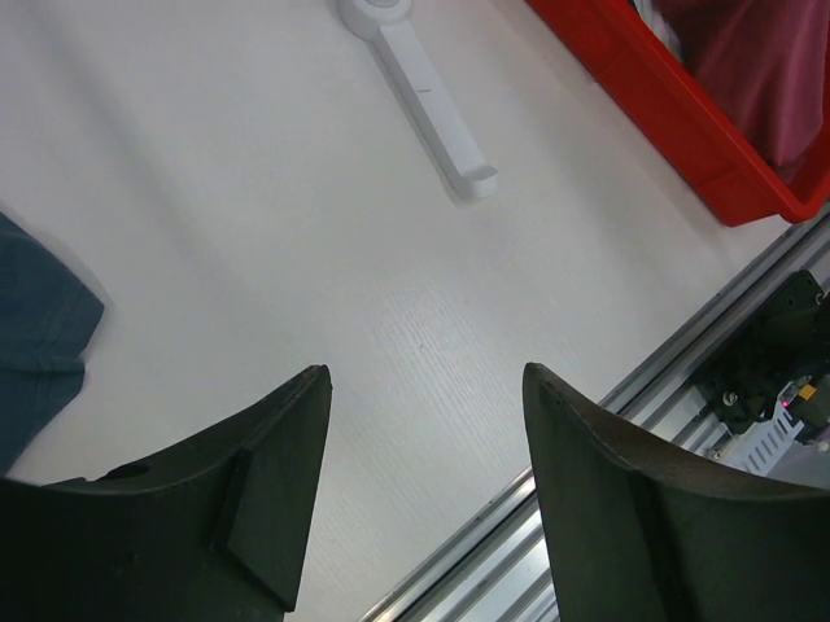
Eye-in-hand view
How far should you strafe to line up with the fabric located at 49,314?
22.3 cm left
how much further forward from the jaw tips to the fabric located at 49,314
about 10.7 cm
